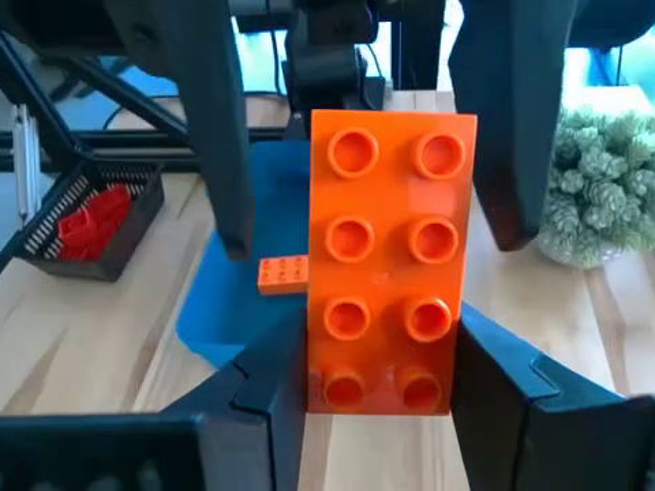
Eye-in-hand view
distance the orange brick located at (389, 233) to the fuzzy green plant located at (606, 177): 33.0 cm
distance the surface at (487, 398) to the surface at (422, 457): 30.1 cm
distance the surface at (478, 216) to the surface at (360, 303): 43.9 cm
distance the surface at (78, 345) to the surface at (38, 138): 29.7 cm
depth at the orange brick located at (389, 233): 8.7 cm
